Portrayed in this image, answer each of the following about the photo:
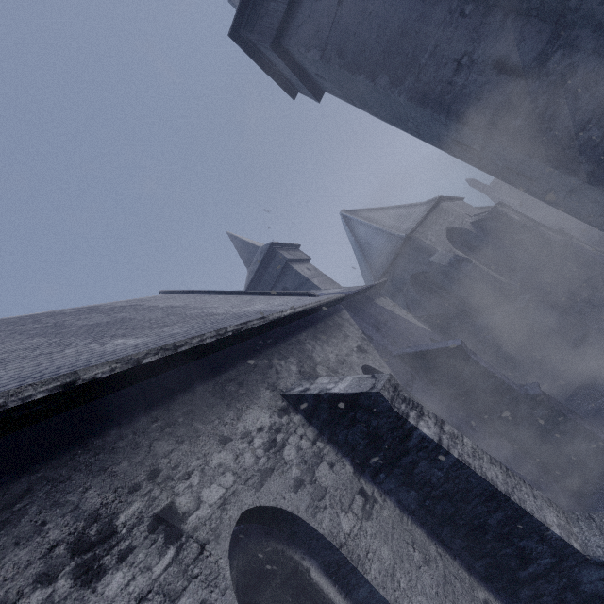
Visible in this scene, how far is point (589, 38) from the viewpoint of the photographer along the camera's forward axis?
6449mm

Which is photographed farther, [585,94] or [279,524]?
[585,94]

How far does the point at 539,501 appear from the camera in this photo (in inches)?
142

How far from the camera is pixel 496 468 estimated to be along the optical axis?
379 centimetres

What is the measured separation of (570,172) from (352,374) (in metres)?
6.76

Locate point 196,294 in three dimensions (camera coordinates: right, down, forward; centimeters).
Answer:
(-407, -27, 1167)

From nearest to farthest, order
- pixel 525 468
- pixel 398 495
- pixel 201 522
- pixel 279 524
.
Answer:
pixel 201 522, pixel 279 524, pixel 398 495, pixel 525 468

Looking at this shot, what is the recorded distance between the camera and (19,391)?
231 centimetres

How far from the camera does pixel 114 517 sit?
2443mm

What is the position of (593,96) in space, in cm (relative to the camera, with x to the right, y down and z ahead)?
(630, -444, 653)

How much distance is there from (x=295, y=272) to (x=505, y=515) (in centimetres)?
1792

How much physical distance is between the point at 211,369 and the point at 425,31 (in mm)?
9845

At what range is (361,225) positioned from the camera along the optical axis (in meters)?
16.8

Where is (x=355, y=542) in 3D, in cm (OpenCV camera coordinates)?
(58, 260, 327)

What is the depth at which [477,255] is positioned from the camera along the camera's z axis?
46.2 ft

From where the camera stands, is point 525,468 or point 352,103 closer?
point 525,468

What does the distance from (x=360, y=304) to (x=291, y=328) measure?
5.59 meters

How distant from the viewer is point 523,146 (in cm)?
720

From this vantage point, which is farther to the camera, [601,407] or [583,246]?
[583,246]

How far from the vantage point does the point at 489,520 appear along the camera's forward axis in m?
3.53

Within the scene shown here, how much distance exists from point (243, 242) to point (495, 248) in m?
16.5

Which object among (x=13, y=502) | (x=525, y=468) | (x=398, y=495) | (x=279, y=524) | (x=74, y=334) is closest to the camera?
(x=13, y=502)

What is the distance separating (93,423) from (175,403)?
82cm
